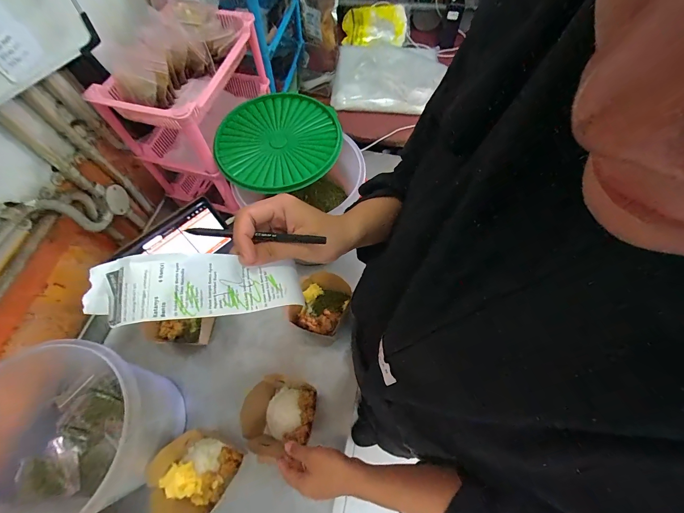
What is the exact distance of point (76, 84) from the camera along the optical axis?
561 millimetres

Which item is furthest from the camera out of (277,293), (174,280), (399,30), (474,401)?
(399,30)

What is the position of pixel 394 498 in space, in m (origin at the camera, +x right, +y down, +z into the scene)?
(0.064, 0.294, 0.377)

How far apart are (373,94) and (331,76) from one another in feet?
0.580

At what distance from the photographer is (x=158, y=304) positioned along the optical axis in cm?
24.3

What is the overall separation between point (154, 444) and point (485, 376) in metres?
0.539

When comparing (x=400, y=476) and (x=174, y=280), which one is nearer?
(x=174, y=280)

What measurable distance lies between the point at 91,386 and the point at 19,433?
0.134 m

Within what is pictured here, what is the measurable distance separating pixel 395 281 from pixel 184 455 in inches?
19.74

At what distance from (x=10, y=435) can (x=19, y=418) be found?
26 mm

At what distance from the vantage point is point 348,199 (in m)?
0.560

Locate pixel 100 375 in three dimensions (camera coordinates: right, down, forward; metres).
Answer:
(-0.442, 0.218, 0.569)

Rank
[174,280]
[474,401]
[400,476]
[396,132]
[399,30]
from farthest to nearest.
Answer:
[399,30] → [396,132] → [400,476] → [474,401] → [174,280]

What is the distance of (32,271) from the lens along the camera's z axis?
0.560 meters

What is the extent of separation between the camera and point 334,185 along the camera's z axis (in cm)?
75.7

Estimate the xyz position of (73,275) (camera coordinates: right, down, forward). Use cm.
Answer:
(-54.5, 4.0, 63.2)

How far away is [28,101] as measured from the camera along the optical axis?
0.493 metres

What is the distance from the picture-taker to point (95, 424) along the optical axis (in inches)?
22.97

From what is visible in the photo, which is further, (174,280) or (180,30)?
(180,30)

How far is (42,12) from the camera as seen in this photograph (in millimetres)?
457

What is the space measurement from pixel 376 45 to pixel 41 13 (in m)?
0.910

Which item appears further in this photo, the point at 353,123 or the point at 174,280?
the point at 353,123

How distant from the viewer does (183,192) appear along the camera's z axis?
80.3cm
